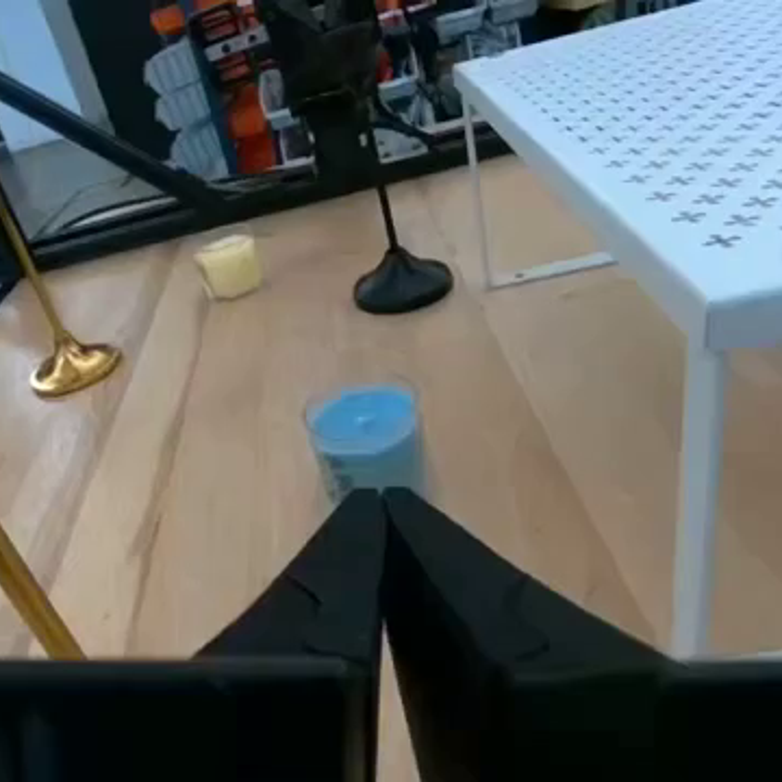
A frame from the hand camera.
> If a tool must reach the yellow candle near 226,259 from the side facing the blue candle near 366,433, is that left or right, from the camera's view? Format: JSON
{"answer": "right"}
> From the camera's view, is it untrue that the yellow candle near 226,259 is not to the left of the blue candle near 366,433? Format: JSON
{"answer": "yes"}
> If the photo were read like a map with north at the top, which of the yellow candle near 226,259 or the blue candle near 366,433 would be further north? Format: JSON
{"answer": "the yellow candle"}
> Is `depth(the blue candle near 366,433) - depth(the yellow candle near 226,259)` negative or positive? Format: JSON
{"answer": "negative"}
